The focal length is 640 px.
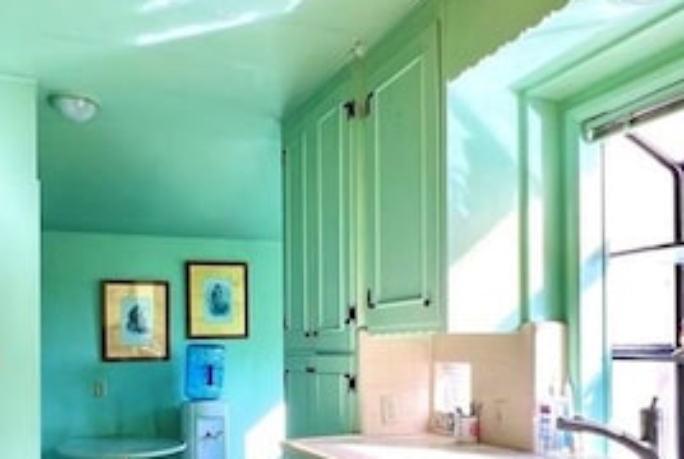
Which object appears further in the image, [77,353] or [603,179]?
[77,353]

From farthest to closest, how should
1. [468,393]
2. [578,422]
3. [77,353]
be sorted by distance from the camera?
[77,353] > [468,393] > [578,422]

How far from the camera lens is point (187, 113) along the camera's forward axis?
3118 mm

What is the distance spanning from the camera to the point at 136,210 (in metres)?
4.07

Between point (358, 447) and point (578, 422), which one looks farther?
point (358, 447)

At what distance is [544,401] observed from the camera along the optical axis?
202 cm

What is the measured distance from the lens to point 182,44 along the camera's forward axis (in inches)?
97.2

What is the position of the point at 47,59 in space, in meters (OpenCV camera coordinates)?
(-1.13, -0.61, 2.55)

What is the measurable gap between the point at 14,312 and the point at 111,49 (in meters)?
1.13

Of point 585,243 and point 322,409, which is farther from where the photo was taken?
point 322,409

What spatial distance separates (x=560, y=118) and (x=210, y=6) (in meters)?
1.19

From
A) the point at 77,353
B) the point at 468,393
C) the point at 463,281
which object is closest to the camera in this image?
the point at 463,281

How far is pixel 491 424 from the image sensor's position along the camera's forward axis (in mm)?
2199

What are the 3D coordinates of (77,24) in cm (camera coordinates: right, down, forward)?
(-90, -66, 230)

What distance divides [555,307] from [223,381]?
9.59 ft

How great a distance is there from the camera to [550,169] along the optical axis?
223cm

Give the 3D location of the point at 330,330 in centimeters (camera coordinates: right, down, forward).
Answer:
(-5, 44, 265)

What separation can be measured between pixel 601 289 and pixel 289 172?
1600mm

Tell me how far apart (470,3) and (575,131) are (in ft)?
1.78

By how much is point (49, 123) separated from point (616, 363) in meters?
2.68

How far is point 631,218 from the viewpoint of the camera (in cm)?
210

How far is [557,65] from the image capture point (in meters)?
2.06

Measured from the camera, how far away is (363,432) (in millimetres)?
2392
